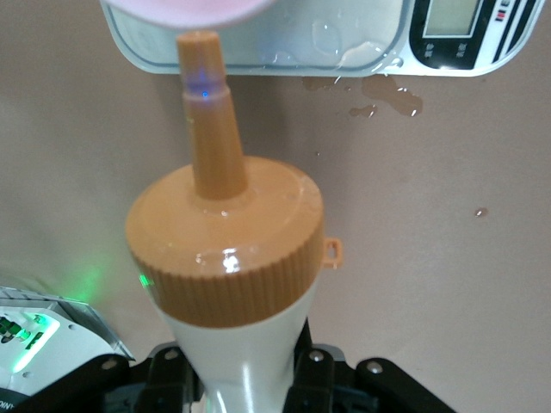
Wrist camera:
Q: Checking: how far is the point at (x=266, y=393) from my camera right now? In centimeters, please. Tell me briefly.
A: 11.1 cm, roughly.
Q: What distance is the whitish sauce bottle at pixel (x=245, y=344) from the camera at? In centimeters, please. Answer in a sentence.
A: It's 8.5 cm away.
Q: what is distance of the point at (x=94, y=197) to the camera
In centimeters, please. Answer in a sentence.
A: The camera is 32.7 cm from the point at (x=94, y=197).
